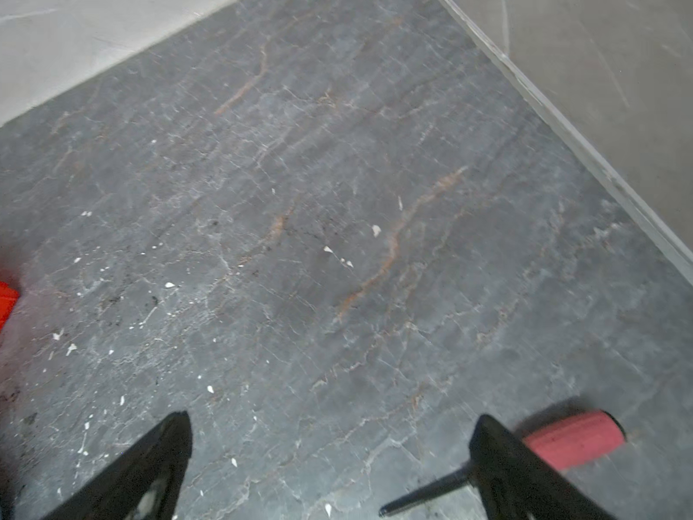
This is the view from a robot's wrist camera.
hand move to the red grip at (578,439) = Right: 15.5 centimeters; down: 8.8 centimeters; forward: 5.1 centimeters.
